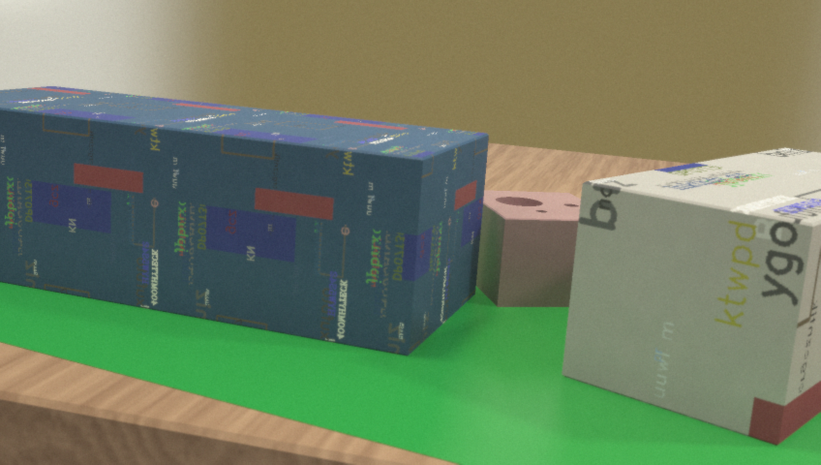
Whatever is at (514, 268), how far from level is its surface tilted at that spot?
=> 90°
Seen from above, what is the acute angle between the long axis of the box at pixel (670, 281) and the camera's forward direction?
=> 39°
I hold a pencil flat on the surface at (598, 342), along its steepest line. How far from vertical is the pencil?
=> 0°
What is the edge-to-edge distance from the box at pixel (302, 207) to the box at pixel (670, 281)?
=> 6 cm
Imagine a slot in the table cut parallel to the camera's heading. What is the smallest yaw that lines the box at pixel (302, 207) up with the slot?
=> 72°
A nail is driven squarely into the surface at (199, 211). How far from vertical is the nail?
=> 90°
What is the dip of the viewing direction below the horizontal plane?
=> 13°
